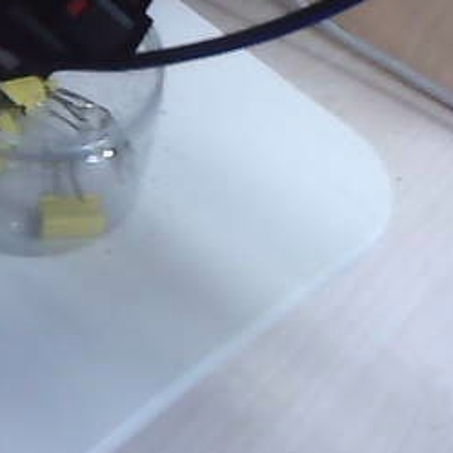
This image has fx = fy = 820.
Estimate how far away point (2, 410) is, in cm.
29.6
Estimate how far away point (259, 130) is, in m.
0.404
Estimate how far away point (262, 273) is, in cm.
35.7
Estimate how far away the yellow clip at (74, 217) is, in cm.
33.5
